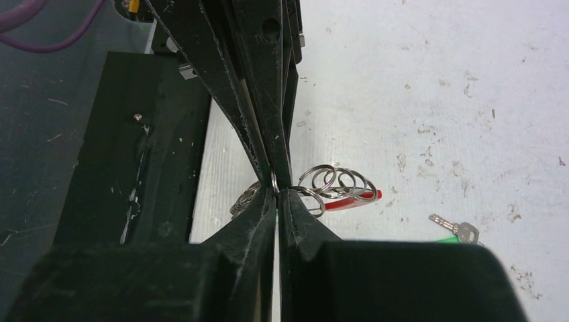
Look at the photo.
What distance is the surface at (18,187) from the camera at?
Answer: Around 30.9 cm
How far off is the surface at (164,172) from whoever took this picture?
Answer: Around 32.0 cm
Give the depth of the surface at (308,164) relative to the camera.
Answer: Around 32.8 cm
what is distance of the surface at (162,102) to the camera
Answer: Around 34.4 cm
What's the depth of the surface at (112,139) in this frame?
Answer: Around 32.8 cm
Could you estimate how far the surface at (129,218) is from the camera?
Answer: Around 30.3 cm
What distance is the surface at (508,224) from the camera at?
Answer: Around 31.5 cm
